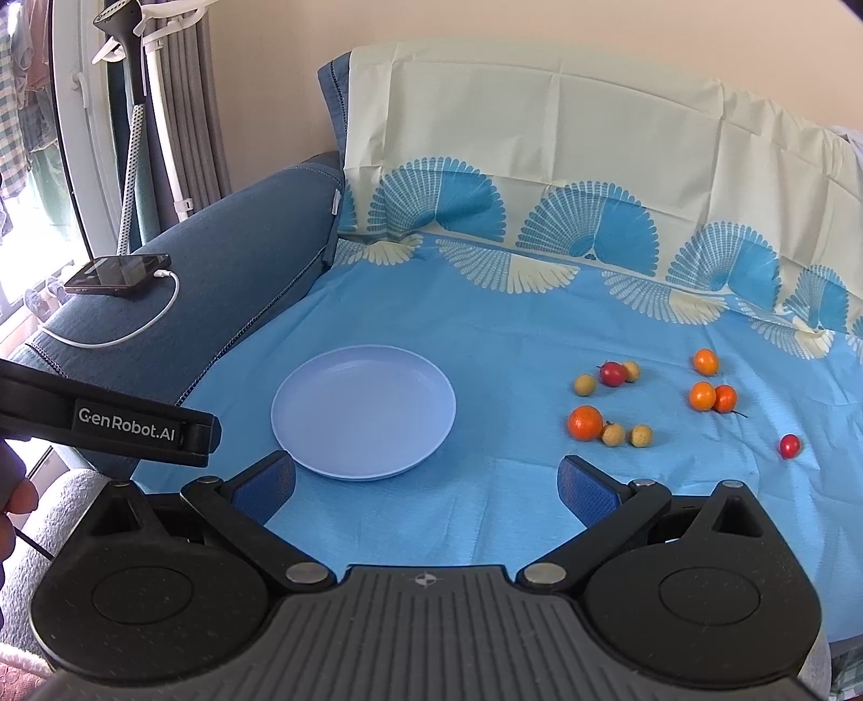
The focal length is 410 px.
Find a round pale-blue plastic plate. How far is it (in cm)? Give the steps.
Pixel: (302, 426)
Edge pixels: (271, 413), (455, 413)
Apparent size = 455 - 271 = 184 px
Physical size: about 18.9 cm
Distance from the camera = focal length * physical size / apparent size = 410 * 18.9 / 184 = 42.1 cm
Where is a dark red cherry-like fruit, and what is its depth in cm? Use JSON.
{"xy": [612, 374], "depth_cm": 44.9}
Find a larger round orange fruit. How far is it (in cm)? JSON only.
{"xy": [584, 422], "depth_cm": 38.6}
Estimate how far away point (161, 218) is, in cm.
76.9
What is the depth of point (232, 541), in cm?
6.3
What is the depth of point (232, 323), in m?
0.466
